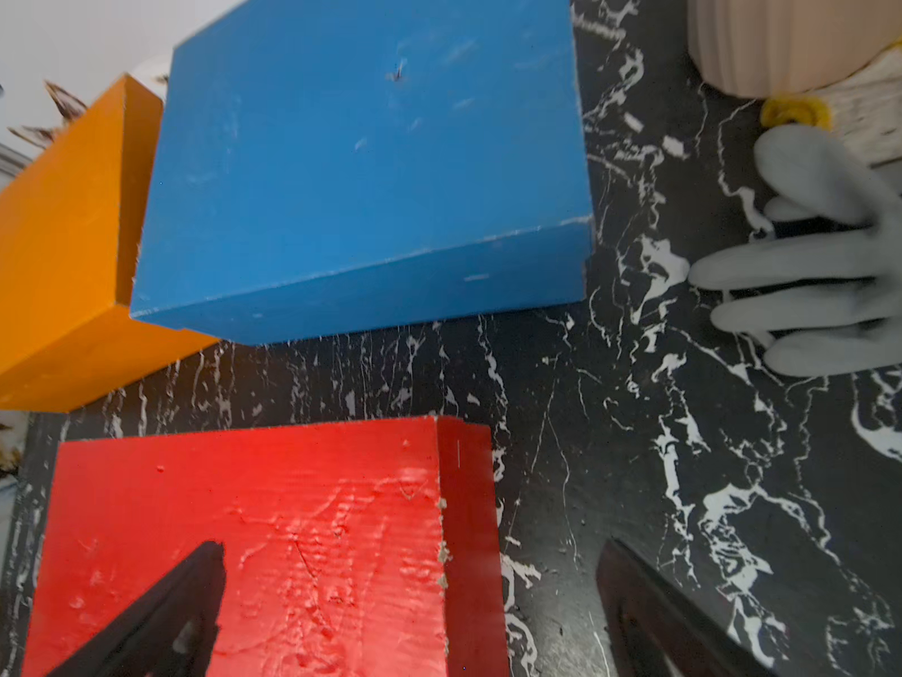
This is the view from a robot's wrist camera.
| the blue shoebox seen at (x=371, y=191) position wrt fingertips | left 3 cm, up 6 cm and forward 17 cm |
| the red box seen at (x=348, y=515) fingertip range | 10 cm |
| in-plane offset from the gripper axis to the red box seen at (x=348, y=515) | left 3 cm and down 7 cm |
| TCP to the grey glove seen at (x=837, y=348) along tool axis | 11 cm |
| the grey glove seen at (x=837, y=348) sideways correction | right 22 cm |
